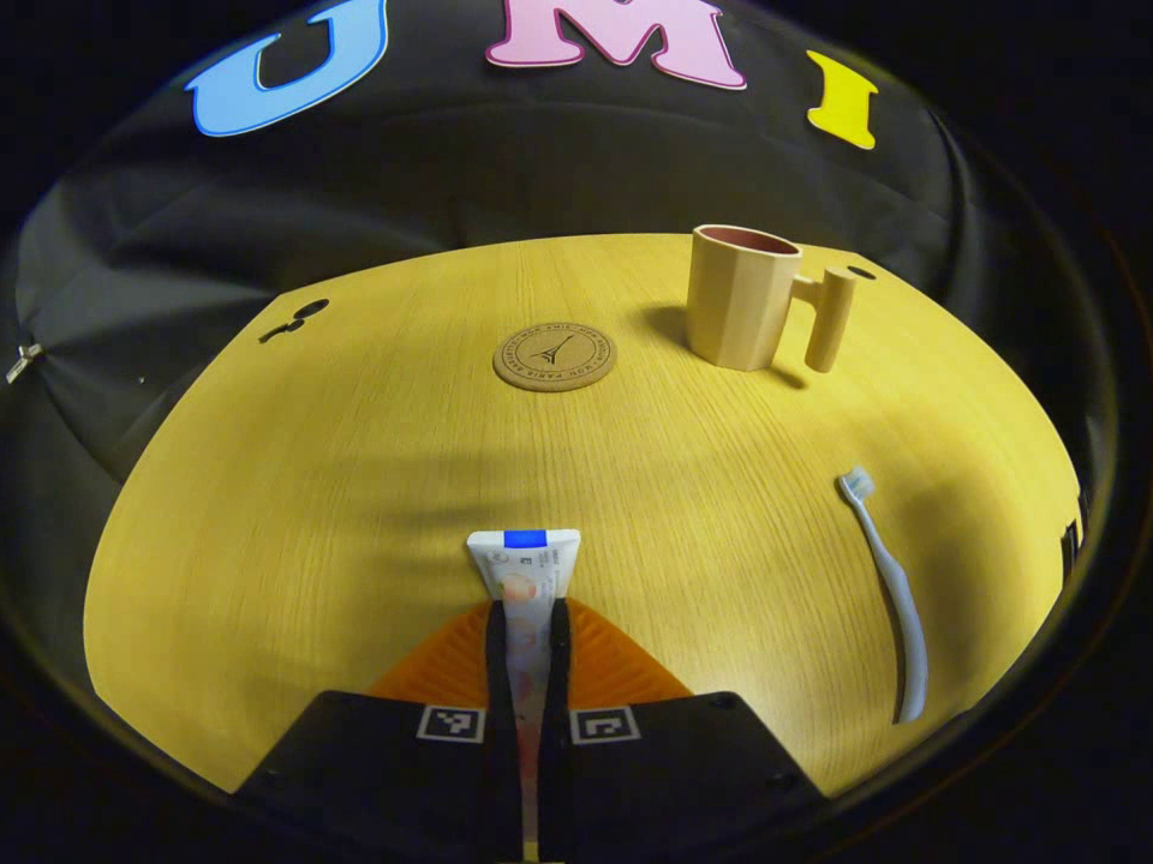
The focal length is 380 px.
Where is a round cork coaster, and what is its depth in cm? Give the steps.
Location: (553, 358)
Edge pixels: (494, 357), (614, 357)
Size in the image = 614 - 494 = 120 px
Actual size ≈ 8.9 cm
Depth = focal length · actual size / size in the image = 380 · 8.9 / 120 = 28.2 cm
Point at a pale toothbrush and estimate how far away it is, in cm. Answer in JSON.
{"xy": [856, 484], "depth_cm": 16.0}
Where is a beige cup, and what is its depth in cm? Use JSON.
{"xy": [745, 283], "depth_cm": 18.6}
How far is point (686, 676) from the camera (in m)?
0.119
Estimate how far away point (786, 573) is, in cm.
14.3
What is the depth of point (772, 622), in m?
0.128
